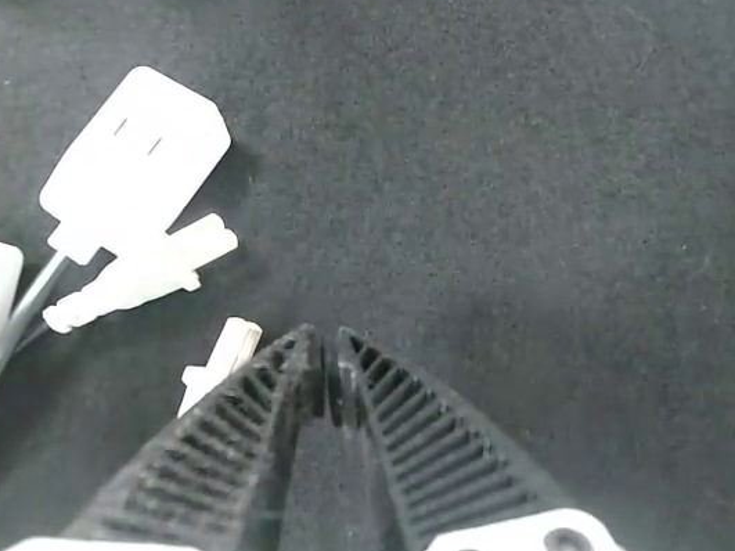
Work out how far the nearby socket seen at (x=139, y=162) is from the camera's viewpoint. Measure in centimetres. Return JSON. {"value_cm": 16.8}
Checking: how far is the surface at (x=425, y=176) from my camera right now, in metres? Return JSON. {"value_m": 0.183}
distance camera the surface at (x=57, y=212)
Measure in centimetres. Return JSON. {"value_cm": 16.8}
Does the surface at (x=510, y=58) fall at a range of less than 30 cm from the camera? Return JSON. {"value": true}
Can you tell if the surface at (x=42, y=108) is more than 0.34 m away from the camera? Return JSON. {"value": false}
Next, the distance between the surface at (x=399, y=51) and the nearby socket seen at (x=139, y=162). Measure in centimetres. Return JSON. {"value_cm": 8.4}
